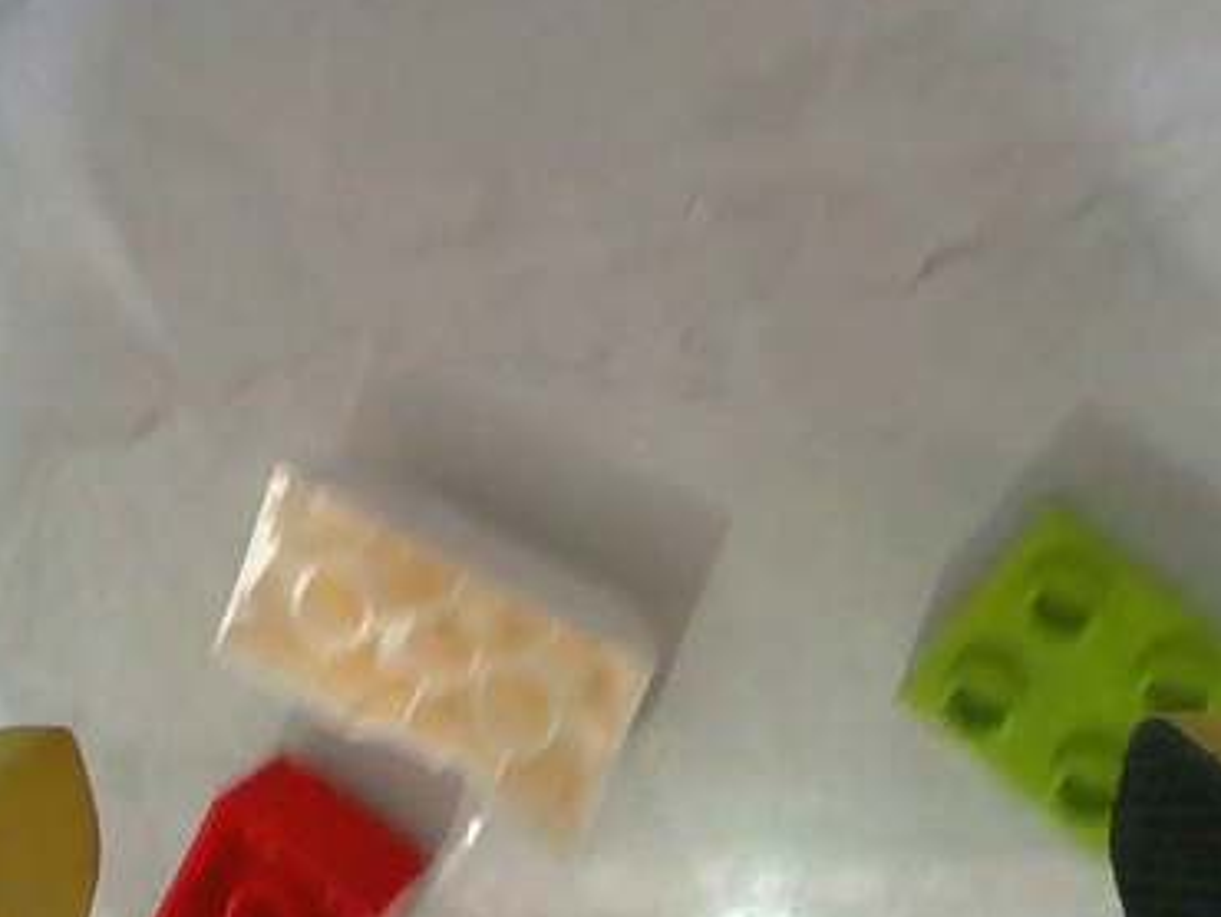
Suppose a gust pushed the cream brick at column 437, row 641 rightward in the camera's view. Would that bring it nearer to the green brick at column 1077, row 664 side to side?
yes
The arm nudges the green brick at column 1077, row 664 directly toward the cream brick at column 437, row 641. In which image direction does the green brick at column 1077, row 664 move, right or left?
left
